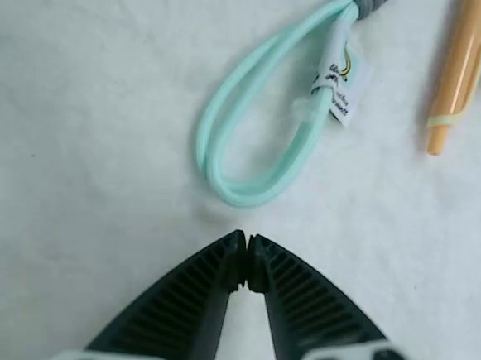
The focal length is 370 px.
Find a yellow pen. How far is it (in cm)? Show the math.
Location: (455, 74)
Edge pixels: (439, 72), (476, 82)
Size in the image = sqrt((476 - 439)^2 + (82 - 72)^2) = 38 px
Real size: about 1.7 cm
Distance = focal length * real size / size in the image = 370 * 1.7 / 38 = 16.6 cm
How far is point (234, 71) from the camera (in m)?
0.156
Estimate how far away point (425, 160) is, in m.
0.173
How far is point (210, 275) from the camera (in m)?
0.114
